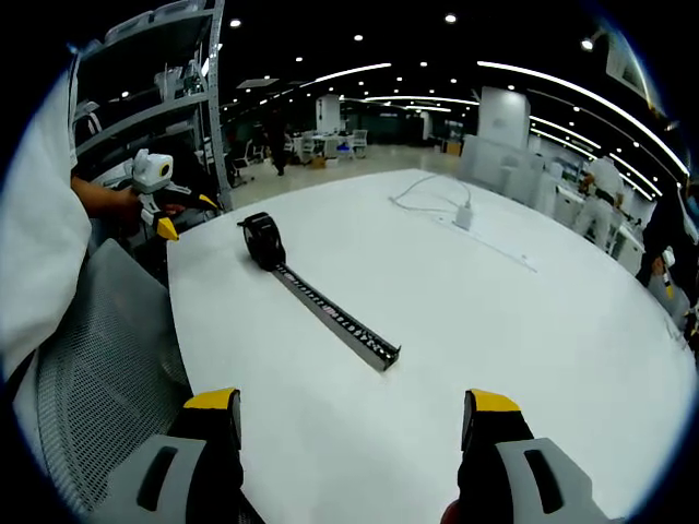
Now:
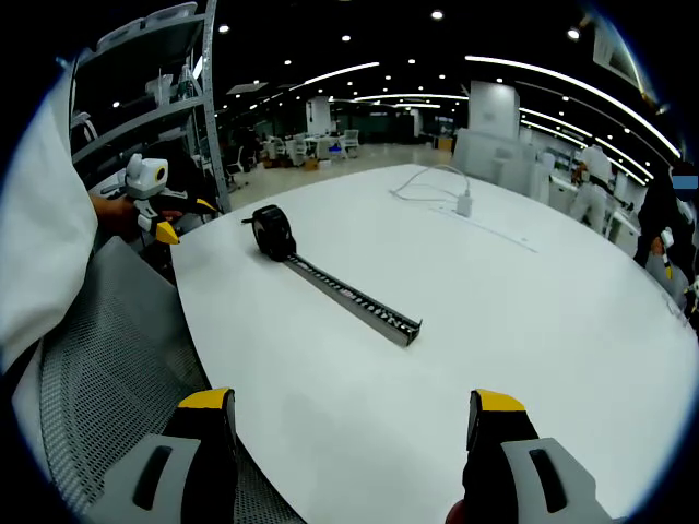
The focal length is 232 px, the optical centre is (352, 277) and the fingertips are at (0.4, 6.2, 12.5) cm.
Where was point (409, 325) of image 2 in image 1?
[387, 350]
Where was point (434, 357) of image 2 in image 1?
[414, 380]
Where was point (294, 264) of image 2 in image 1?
[281, 275]
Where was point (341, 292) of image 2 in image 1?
[324, 308]
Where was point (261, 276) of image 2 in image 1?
[250, 283]
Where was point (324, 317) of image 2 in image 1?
[307, 333]
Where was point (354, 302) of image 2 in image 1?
[335, 321]
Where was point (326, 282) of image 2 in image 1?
[310, 296]
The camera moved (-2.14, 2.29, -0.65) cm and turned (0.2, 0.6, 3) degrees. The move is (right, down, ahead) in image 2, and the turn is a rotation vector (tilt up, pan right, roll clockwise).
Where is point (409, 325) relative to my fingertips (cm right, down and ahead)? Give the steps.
In image 1: (387, 350)
Lens distortion: small
Corrected for the turn = (387, 350) rotated by (-0.2, -0.6, -3) degrees = (388, 349)
Shift in y = 349 - 325 = 24 px
Pixels from centre = 349 - 277 = 72 px
Depth = (focal length * move down - pixels from centre * move ahead) / shift = (232 * 2.29 - 72 * (-0.65)) / 24 = (531.28 - (-46.8)) / 24 = 578.08 / 24 = 24.1 cm
Right of the camera: about 6.2 cm
Down from the camera: about 5.2 cm
Offset = (right, down, depth) - fingertips = (6.2, 5.2, 24.1) - (0.4, 6.2, 12.5) = (5.8, -1.0, 11.6) cm
Between the fingers? no
